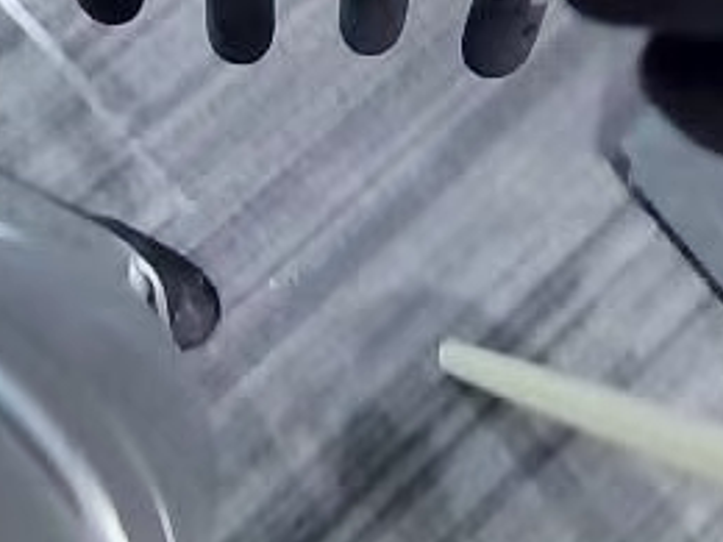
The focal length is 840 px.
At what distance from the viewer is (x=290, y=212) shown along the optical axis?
1.949 ft

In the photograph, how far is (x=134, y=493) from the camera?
20.4cm

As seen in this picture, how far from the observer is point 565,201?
2.073 ft

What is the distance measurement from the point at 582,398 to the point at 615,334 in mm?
161

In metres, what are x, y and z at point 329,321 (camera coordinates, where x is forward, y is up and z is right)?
(0.599, -0.034, -0.022)

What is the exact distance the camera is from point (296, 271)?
0.595 metres

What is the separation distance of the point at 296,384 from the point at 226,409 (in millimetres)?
50

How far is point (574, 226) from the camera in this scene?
633 mm

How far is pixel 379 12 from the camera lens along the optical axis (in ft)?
0.623

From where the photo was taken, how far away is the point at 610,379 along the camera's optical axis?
63.5 cm

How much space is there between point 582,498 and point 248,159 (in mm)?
347

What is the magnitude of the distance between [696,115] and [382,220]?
0.531m

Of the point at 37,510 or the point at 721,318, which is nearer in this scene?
the point at 37,510

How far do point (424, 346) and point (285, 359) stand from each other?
3.95 inches

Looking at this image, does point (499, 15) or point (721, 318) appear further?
point (721, 318)

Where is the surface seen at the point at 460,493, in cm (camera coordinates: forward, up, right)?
(61.5, -15.8, 7.1)

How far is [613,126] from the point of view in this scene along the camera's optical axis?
2.096 feet

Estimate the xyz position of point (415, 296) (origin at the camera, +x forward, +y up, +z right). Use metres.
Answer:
(0.611, -0.017, 0.040)

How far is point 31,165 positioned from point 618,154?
16.73 inches

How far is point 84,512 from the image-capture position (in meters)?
0.179

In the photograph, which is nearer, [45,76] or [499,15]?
[499,15]
